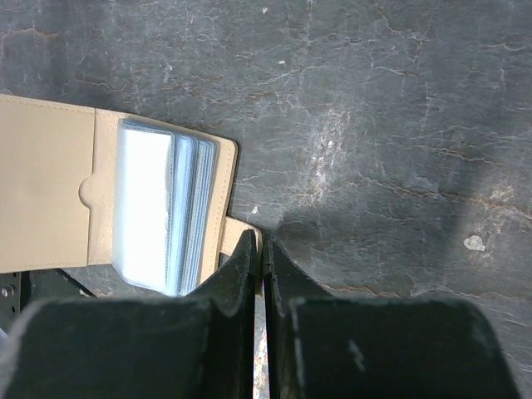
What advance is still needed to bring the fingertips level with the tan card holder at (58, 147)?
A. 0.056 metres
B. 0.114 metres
A
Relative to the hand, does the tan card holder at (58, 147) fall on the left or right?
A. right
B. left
B
